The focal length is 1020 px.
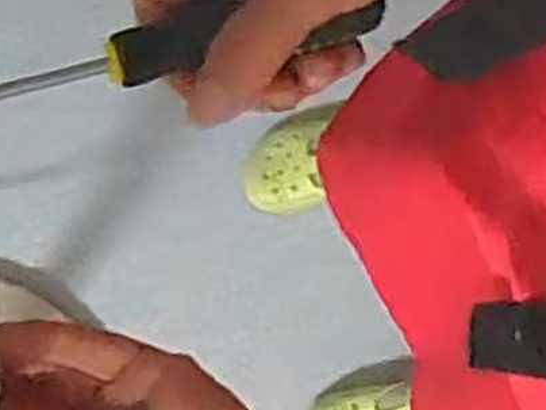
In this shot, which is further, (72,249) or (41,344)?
(72,249)

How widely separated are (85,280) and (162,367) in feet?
3.004

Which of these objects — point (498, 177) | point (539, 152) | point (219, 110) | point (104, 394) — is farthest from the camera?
point (498, 177)

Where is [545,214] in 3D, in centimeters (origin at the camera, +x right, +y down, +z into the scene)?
(10.4, 0.4, 40.0)

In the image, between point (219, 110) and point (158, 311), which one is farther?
point (158, 311)

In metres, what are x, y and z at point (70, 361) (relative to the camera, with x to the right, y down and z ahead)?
(-0.069, 0.054, 0.346)

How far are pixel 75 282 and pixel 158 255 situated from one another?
0.357 ft

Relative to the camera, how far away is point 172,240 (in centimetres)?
127.4

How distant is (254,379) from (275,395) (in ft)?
0.103

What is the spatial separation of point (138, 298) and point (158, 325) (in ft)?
0.136

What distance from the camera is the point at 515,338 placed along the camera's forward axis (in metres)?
0.454

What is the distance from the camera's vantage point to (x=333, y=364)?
48.72 inches

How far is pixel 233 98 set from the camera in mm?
313

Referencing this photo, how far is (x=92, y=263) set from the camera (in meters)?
1.251

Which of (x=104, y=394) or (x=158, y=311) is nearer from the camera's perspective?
(x=104, y=394)

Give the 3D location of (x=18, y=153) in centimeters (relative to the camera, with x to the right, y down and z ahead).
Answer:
(-32.2, -6.5, 127.5)

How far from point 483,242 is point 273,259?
2.547ft

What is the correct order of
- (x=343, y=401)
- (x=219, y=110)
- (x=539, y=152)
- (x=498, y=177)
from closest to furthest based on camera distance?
(x=219, y=110)
(x=539, y=152)
(x=498, y=177)
(x=343, y=401)

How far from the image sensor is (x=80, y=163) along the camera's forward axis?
127.1 centimetres

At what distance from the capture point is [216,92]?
0.313 metres

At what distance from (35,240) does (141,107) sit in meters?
0.214

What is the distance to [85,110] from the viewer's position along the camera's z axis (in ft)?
4.195

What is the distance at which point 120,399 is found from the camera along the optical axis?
349mm
